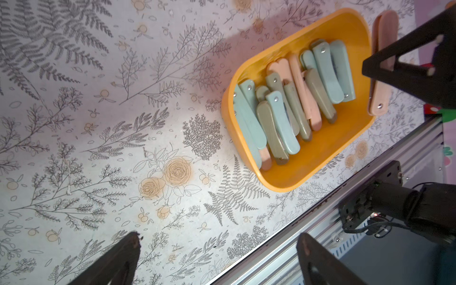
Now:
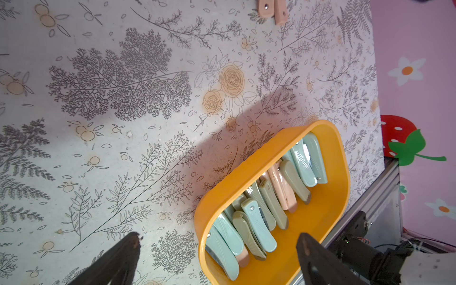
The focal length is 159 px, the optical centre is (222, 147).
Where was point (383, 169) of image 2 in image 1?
[423, 121]
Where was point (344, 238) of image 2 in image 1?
[374, 182]
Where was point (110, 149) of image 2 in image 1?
[155, 22]
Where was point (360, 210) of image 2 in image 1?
[394, 160]
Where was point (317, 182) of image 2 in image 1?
[344, 98]
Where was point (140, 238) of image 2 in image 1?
[174, 112]
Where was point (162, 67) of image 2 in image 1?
out of view
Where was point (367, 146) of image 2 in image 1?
hidden
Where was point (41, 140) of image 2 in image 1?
out of view
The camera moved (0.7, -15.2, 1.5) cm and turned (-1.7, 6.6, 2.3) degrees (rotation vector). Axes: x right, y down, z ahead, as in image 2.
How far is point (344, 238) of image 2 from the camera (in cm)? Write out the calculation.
Match in image 1: (374, 182)
Lens distortion: small, but non-square pixels can throw off triangulation
Depth by eye ≈ 38.3 cm
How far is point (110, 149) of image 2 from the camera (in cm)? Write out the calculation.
Match in image 1: (155, 22)
Lens distortion: small, but non-square pixels can throw off triangulation
Depth by eye ≈ 17.1 cm
